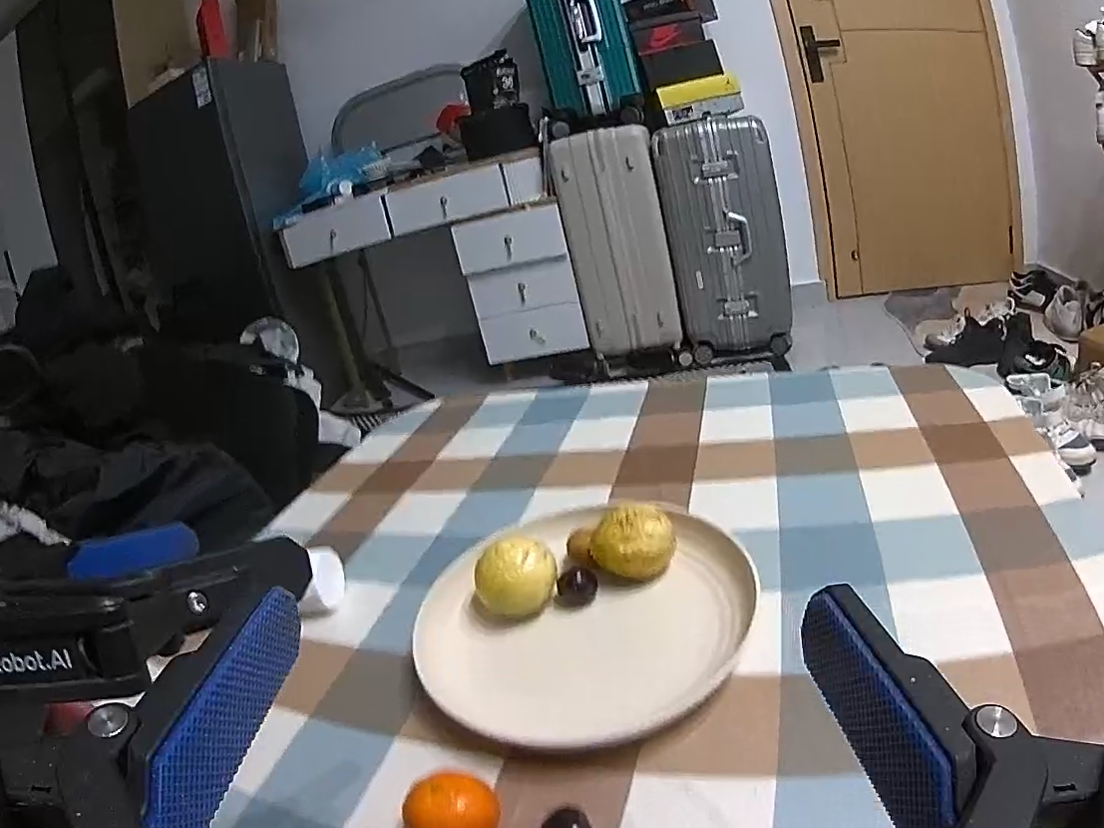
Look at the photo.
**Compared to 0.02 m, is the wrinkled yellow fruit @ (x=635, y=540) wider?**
yes

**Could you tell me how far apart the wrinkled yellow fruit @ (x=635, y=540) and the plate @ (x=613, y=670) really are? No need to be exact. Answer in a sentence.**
The vector from the wrinkled yellow fruit @ (x=635, y=540) to the plate @ (x=613, y=670) has a length of 0.08 m.

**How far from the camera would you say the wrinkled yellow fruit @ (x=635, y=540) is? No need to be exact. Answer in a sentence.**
From the look of it, the wrinkled yellow fruit @ (x=635, y=540) is 0.35 m from the camera.

